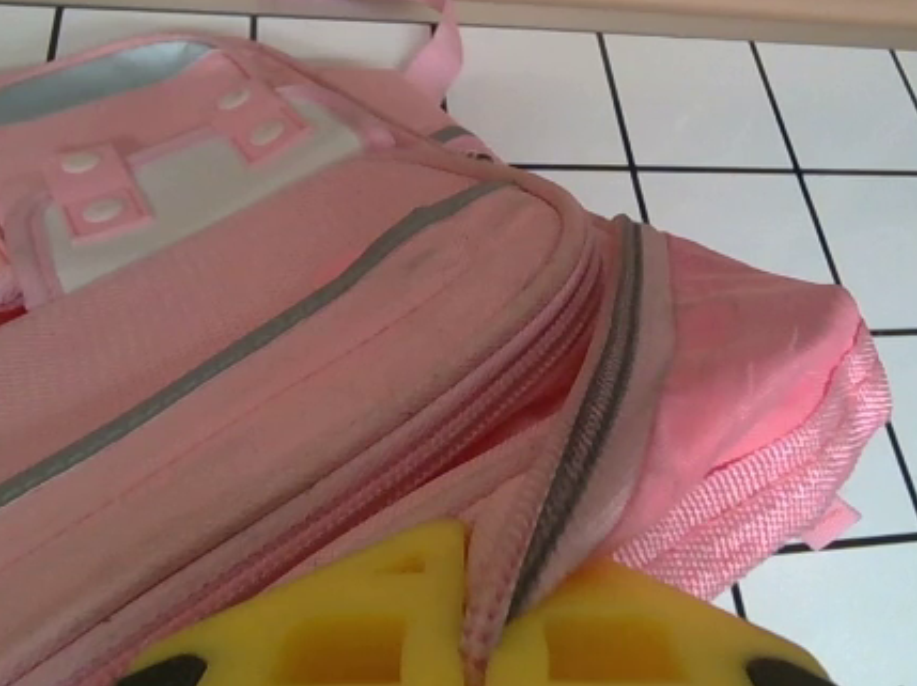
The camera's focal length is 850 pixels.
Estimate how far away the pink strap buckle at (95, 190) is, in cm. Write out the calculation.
Real size ≈ 3.1 cm
Endpoints: (62, 208), (131, 173)
Size in pixels = sqrt((131 - 62)^2 + (208 - 173)^2) = 77 px
Distance from the camera = focal length * real size / size in pixels = 850 * 3.1 / 77 = 34.2 cm
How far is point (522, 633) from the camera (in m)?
0.068
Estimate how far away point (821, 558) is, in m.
0.366
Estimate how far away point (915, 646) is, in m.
0.355
